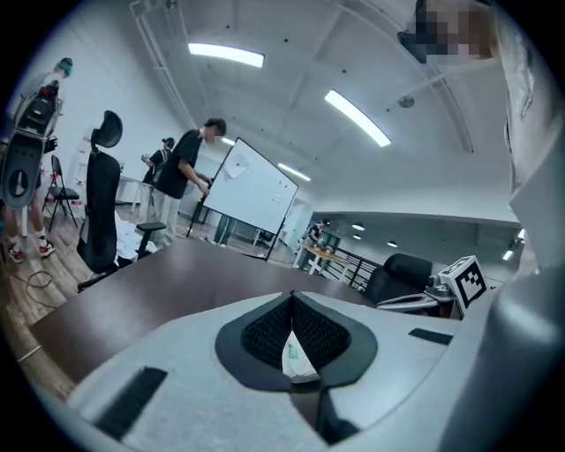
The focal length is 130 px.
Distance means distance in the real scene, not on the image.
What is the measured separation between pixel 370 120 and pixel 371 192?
2042mm

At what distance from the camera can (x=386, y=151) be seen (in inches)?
99.27

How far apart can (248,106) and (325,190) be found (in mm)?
3980

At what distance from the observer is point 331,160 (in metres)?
3.89

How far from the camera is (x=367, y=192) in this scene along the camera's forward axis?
10.318 feet

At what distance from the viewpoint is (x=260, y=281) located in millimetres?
550

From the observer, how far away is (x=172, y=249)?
17.47 inches

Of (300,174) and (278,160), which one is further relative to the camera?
(278,160)

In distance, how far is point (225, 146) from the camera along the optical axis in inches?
176.54

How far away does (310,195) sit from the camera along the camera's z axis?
565.9cm

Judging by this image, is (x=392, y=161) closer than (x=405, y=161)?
No

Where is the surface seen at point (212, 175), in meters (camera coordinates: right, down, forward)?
(-2.829, -1.922, 4.456)

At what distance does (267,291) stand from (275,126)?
14.172 ft

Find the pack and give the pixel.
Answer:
[297,358]

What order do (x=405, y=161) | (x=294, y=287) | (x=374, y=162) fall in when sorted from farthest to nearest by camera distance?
1. (x=374, y=162)
2. (x=405, y=161)
3. (x=294, y=287)

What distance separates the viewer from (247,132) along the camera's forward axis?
159.46 inches

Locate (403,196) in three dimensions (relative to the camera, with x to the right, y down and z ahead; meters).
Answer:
(2.357, -0.612, 2.200)

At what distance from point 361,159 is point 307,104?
2030 millimetres
